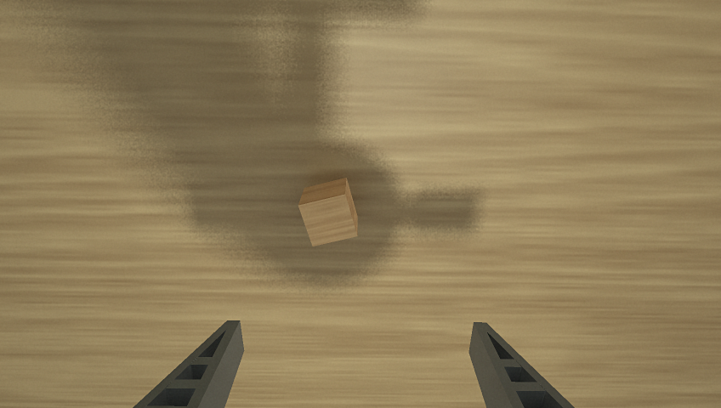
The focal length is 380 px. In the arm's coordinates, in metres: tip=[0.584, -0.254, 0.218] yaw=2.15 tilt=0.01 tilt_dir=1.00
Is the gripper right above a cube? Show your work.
Cube: pixel (329, 212)
Where the gripper would land: (357, 193)
Error right in the image ≈ -0.016 m
Error up in the image ≈ 0.000 m
Image right, in the arm's axes = (cos(yaw), sin(yaw)) = (cos(2.15), sin(2.15)) = (-0.547, 0.837)
Image up, in the arm's axes = (-sin(yaw), cos(yaw)) = (-0.837, -0.547)
Move = error right × image right + error up × image up = -0.016 × (-0.547, 0.837) + 0.000 × (-0.837, -0.547) = (0.009, -0.013) m
New position = tip + move = (0.584, -0.254) + (0.009, -0.013) = (0.593, -0.267) m
Length of the move = √(0.009² + (-0.013)²) = 0.016 m
Lined up (within 0.02 m)? 0.016 < 0.02, so yes
